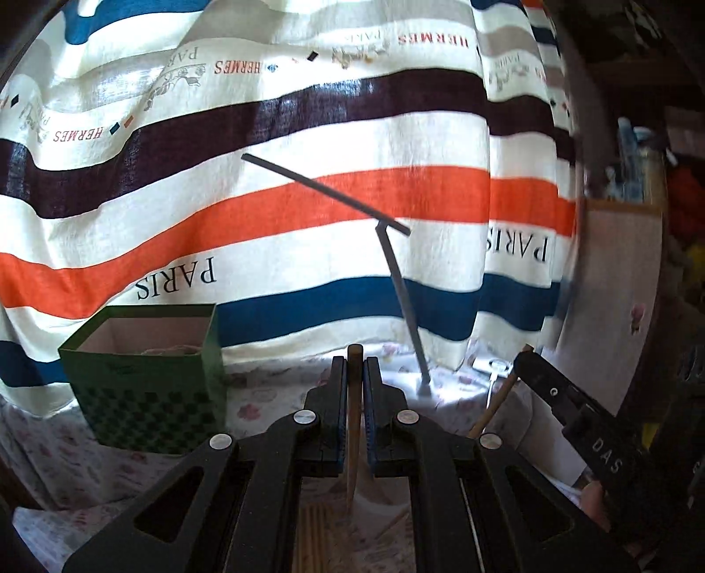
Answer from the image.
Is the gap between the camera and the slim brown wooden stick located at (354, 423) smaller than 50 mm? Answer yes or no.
no
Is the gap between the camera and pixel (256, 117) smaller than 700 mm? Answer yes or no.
yes
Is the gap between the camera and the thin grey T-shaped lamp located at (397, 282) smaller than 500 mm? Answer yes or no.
yes
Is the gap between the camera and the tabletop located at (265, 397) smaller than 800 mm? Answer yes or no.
yes
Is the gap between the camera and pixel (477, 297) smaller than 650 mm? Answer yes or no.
yes
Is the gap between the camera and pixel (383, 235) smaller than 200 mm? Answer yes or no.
no
